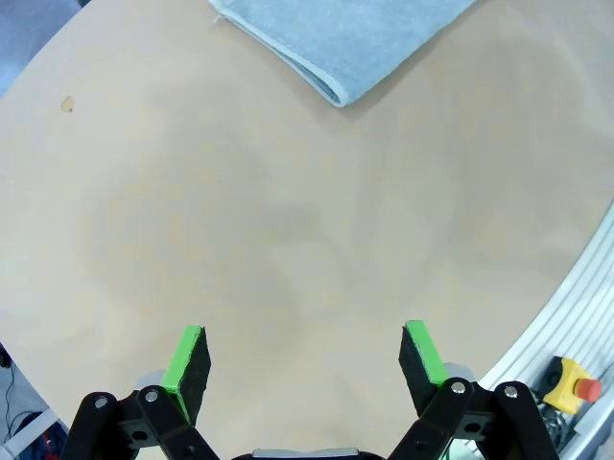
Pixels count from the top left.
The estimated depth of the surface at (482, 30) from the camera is 30 cm.
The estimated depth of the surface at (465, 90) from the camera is 30 cm.
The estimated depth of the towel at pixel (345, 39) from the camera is 29 cm.
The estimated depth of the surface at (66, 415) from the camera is 28 cm.
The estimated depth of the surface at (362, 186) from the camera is 30 cm.
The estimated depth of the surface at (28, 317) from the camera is 28 cm.
